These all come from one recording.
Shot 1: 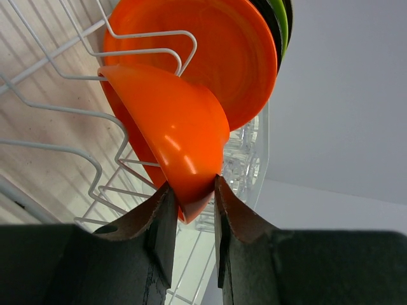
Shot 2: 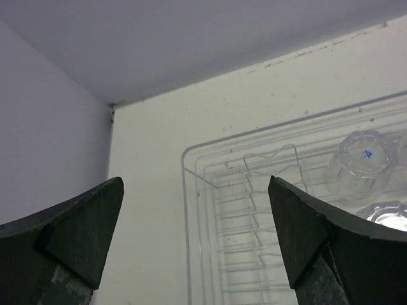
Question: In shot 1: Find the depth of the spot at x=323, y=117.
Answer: 0.621 meters.

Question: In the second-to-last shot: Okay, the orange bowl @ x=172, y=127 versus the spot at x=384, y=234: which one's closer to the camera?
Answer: The spot at x=384, y=234.

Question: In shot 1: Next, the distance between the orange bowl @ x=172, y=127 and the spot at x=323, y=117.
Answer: 0.592 meters.

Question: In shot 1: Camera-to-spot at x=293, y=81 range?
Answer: 0.582 meters.

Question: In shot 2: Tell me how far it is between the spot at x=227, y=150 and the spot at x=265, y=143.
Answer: 0.078 meters.

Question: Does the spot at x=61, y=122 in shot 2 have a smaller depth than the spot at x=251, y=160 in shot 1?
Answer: Nope.

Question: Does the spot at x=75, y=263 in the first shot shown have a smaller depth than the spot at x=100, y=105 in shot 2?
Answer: Yep.

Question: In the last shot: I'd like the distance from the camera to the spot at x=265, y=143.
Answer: 0.486 meters.

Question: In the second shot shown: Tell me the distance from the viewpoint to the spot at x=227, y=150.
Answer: 0.510 meters.

